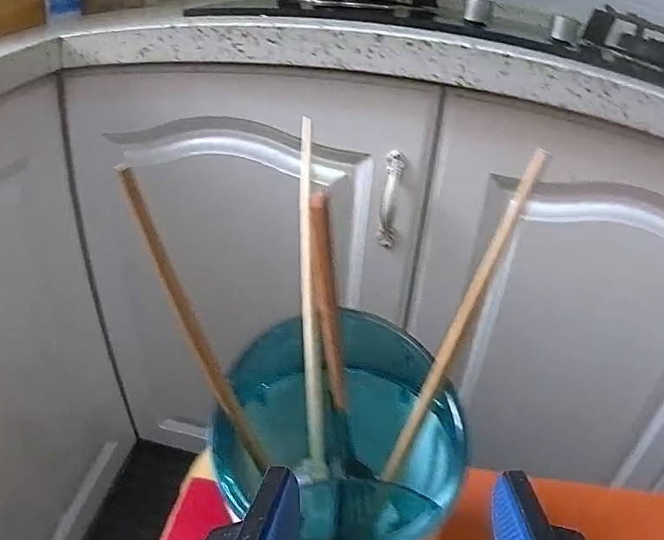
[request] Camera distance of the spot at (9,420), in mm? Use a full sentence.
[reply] Looking through the camera, the spot at (9,420) is about 560 mm away.
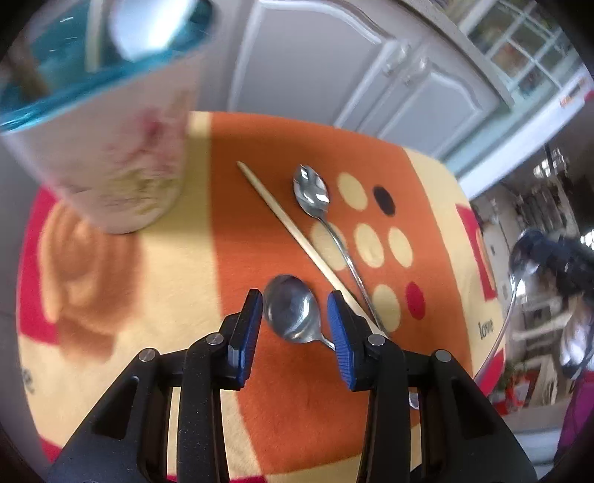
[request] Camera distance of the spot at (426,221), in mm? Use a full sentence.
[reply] Looking through the camera, the spot at (426,221) is about 240 mm away.
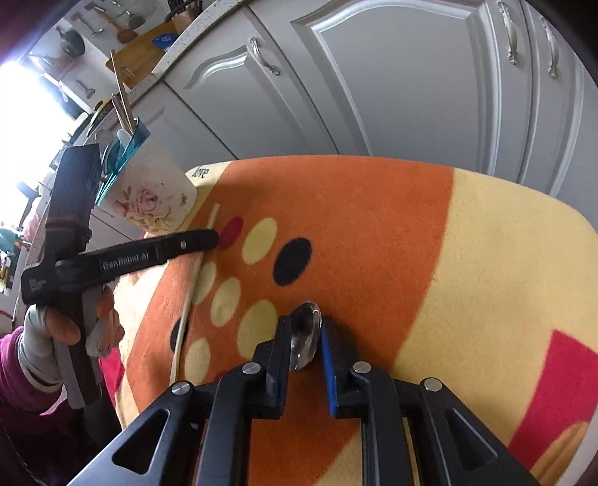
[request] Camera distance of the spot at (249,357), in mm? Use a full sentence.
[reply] Looking through the camera, the spot at (249,357) is about 141 mm away.
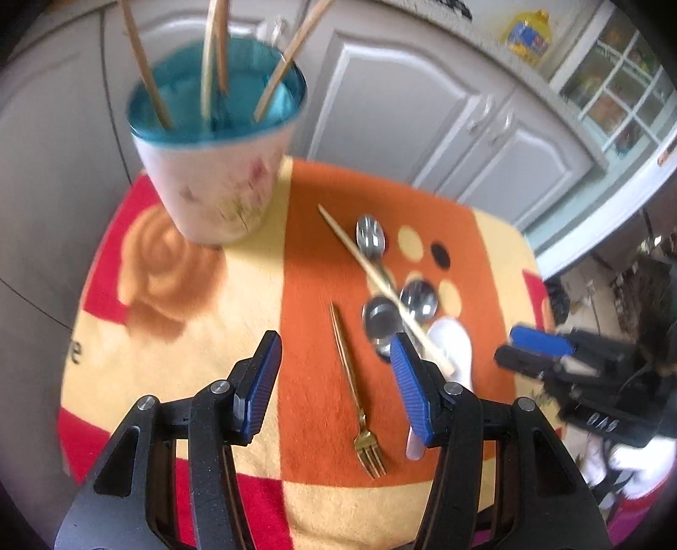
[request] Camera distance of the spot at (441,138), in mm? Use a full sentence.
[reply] Looking through the camera, the spot at (441,138) is about 509 mm away.
